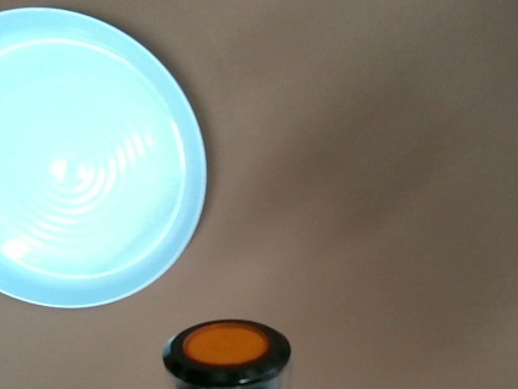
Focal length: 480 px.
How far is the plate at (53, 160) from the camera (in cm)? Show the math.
True size: about 18.5 cm
Edges: (53, 9), (53, 306)
Apparent size = 306 - 9 = 297 px
Depth = focal length * true size / apparent size = 480 * 18.5 / 297 = 29.9 cm
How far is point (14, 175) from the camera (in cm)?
31.1
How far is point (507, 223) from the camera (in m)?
0.355
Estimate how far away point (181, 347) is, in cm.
13.0
